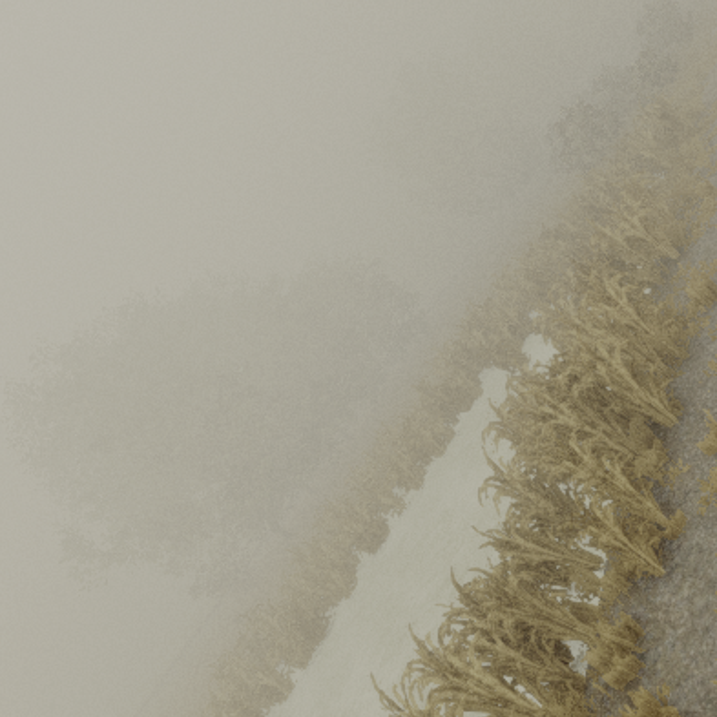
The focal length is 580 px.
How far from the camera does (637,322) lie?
9.05 meters

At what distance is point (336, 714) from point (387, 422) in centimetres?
2083

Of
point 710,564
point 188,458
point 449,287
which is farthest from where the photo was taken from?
point 449,287

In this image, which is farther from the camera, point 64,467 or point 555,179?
point 555,179

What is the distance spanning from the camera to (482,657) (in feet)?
23.8

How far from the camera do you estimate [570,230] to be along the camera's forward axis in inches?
788

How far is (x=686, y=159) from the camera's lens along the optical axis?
48.7 ft

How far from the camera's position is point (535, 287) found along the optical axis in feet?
63.6

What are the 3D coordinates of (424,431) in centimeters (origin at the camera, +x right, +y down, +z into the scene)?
(236, 239, 2007)

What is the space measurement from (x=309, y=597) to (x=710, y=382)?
1559 centimetres

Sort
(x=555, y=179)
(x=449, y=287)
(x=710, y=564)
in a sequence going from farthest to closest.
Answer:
(x=449, y=287)
(x=555, y=179)
(x=710, y=564)

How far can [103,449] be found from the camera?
101 feet

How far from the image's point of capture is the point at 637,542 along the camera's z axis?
6.39 metres

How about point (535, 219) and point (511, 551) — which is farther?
point (535, 219)

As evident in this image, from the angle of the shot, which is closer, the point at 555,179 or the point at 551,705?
the point at 551,705

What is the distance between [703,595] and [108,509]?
34.2m

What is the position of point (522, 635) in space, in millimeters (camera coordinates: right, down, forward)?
(2028, 3311, 7164)

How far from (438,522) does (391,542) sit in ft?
8.40

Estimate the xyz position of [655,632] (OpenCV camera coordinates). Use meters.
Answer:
(3.08, 2.80, 5.89)
